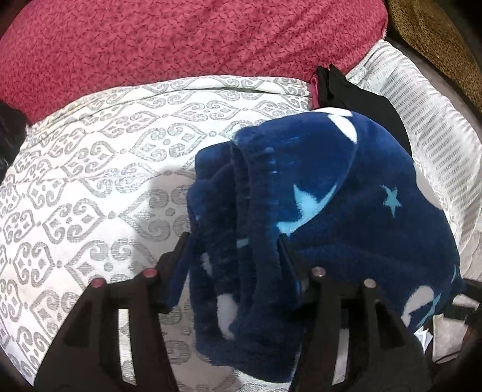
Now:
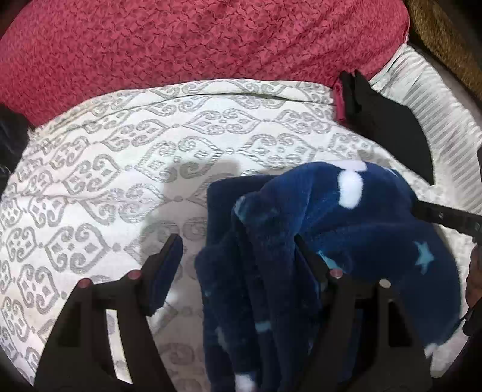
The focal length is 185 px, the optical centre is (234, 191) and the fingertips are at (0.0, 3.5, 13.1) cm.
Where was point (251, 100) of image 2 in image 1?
[232, 93]
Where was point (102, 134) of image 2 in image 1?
[99, 125]
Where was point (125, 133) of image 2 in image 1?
[120, 123]
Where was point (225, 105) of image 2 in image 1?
[208, 98]
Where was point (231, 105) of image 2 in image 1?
[214, 98]
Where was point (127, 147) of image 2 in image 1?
[122, 133]
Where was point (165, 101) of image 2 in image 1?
[156, 95]
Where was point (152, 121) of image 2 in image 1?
[144, 113]
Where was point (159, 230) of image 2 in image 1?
[151, 197]
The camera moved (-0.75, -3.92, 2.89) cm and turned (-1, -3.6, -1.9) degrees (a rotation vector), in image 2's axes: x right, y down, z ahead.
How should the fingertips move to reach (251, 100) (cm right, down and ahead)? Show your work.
Match in image 1: (232, 93)
Lens distortion: too large to triangulate
Depth by eye ≈ 30.2 cm
Right of the camera ≈ 3.2 cm
Down from the camera ≈ -16.4 cm
From the fingertips = (right, down, depth) - fingertips = (3.2, -16.4, 30.2) - (0.0, 3.5, 13.1) = (3.2, -19.9, 17.1) cm
Between the fingers? no
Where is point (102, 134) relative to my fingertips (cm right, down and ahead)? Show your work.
Match in image 1: (99, 125)
Lens distortion: too large to triangulate
Depth by eye ≈ 23.4 cm
Right of the camera ≈ -21.4 cm
Down from the camera ≈ -9.2 cm
From the fingertips = (right, down, depth) - fingertips = (-21.4, -9.2, 23.4) - (0.0, 3.5, 13.1) = (-21.4, -12.7, 10.3) cm
Between the fingers? no
